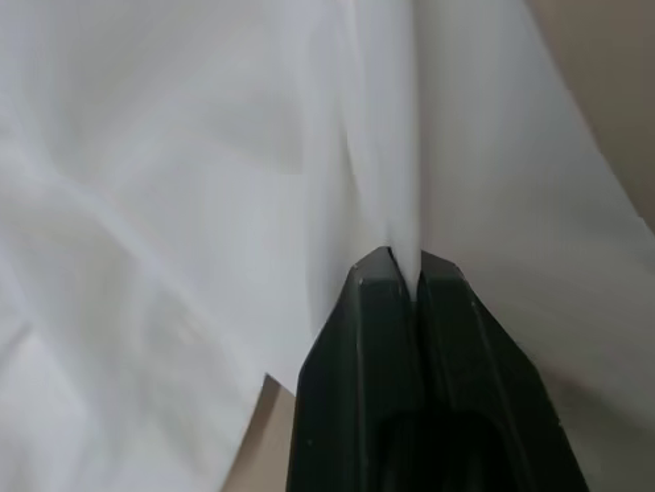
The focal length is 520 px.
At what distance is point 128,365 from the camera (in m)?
0.153

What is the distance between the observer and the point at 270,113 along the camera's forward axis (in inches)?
4.66

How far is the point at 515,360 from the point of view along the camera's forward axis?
6.6 cm

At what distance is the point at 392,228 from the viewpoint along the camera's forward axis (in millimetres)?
92

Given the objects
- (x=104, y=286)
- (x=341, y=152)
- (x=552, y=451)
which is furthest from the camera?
(x=104, y=286)

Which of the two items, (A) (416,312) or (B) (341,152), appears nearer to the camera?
(A) (416,312)

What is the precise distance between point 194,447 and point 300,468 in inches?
4.09

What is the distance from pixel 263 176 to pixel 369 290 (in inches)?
2.19

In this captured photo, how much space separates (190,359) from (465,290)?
95mm

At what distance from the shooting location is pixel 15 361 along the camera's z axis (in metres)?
0.182

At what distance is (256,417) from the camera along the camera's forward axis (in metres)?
0.141

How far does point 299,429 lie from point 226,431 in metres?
0.094

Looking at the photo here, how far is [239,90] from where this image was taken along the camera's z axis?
0.122 meters

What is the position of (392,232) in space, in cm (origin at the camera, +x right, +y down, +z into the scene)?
(1.1, -0.2, 9.1)

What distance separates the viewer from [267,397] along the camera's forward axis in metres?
0.137

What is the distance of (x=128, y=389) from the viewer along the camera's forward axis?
154 millimetres

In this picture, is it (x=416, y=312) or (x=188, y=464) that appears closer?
(x=416, y=312)

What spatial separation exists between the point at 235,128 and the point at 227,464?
0.304 ft

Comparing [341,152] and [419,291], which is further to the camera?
[341,152]

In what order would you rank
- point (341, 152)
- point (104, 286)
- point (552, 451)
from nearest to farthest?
point (552, 451)
point (341, 152)
point (104, 286)

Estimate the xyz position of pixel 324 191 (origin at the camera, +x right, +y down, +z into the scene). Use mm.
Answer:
(-1, -11, 108)

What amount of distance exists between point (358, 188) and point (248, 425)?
0.255ft

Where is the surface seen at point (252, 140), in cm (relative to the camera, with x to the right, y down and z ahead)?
(-1.7, -2.4, 12.1)
